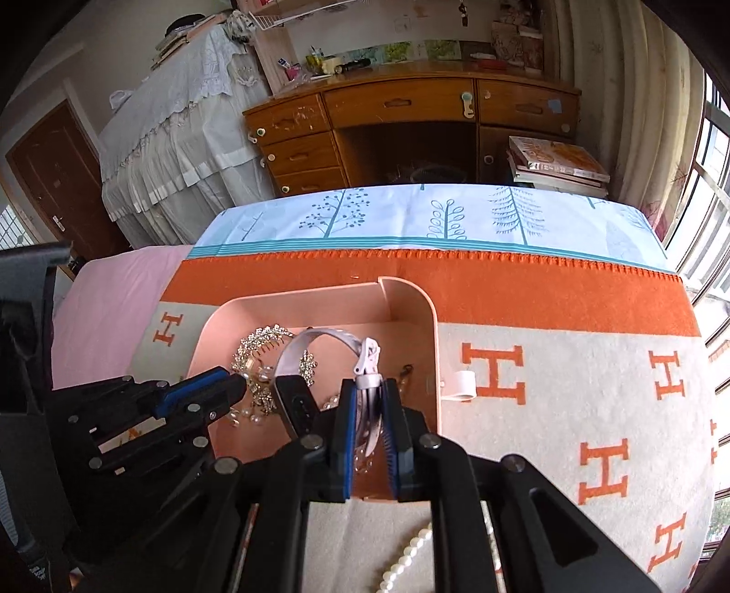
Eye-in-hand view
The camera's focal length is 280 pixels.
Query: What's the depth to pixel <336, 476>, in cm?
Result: About 6.9 cm.
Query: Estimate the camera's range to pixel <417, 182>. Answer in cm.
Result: About 103.9 cm.
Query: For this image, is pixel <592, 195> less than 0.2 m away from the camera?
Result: Nope.
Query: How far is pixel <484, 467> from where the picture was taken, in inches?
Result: About 2.7 in.
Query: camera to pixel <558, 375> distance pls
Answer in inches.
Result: About 6.2 in.
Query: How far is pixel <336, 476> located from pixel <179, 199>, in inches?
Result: About 59.3 in.
